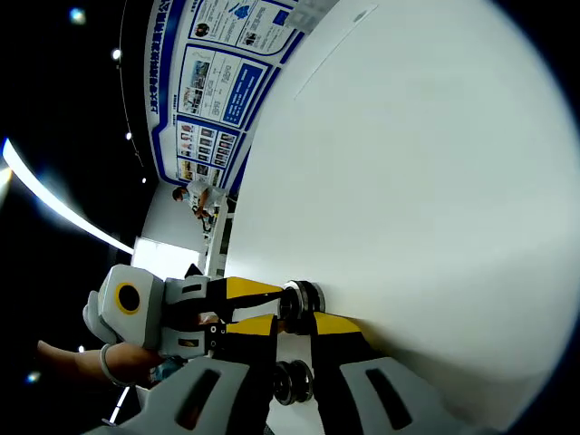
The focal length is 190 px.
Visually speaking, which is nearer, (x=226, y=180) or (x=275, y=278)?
(x=275, y=278)

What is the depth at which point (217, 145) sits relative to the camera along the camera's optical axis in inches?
108.08

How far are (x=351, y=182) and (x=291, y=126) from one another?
0.807 feet

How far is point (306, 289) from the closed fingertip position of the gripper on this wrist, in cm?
1.8

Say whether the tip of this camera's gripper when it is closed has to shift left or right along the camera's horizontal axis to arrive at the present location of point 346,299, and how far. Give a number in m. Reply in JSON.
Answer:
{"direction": "right", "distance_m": 0.030}

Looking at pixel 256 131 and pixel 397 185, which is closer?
pixel 397 185

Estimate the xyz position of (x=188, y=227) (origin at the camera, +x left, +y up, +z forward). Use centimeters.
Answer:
(225.8, -6.9, 372.1)

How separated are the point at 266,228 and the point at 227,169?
3438 millimetres

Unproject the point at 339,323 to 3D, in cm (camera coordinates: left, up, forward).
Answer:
(-2.3, -5.0, 8.6)

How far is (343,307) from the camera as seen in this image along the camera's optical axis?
0.113 m

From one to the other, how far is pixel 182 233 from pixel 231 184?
1.510 metres

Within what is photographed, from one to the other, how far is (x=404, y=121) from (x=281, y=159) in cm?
24.7

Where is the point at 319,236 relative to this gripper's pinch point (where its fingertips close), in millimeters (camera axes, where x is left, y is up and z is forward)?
(-18, 52, 35)

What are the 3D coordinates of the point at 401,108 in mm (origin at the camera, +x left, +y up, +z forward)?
(-74, 80, 99)

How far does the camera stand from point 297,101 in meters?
0.340

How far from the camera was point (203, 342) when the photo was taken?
0.388 ft

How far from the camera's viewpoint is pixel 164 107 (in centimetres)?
190.5

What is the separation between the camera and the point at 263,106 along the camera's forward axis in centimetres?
207.8

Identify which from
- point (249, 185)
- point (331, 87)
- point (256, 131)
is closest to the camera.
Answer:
point (331, 87)

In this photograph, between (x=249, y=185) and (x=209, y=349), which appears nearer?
(x=209, y=349)

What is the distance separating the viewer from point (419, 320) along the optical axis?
0.065 meters

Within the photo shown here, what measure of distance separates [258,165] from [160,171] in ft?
13.654

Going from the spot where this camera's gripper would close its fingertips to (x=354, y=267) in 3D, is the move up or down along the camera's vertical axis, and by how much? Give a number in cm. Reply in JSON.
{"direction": "up", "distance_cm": 3.5}

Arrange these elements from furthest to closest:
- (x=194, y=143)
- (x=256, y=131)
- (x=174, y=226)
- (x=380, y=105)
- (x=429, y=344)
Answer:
(x=174, y=226)
(x=194, y=143)
(x=256, y=131)
(x=380, y=105)
(x=429, y=344)

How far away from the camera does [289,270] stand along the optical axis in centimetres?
19.4

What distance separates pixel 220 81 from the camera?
1.661 m

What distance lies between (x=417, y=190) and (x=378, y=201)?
0.028 meters
